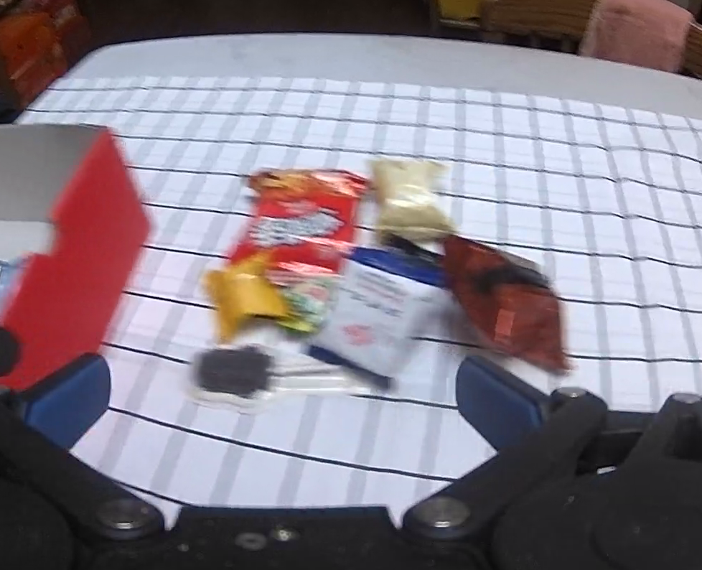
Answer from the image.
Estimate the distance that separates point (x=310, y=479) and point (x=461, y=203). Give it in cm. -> 25.5 cm
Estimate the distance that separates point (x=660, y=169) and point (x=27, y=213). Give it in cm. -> 61.5 cm
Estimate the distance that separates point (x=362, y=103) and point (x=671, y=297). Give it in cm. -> 35.5 cm
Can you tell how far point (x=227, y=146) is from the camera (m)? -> 0.499 m
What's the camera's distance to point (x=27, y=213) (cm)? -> 43.3 cm
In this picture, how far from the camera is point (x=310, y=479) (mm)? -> 306 mm
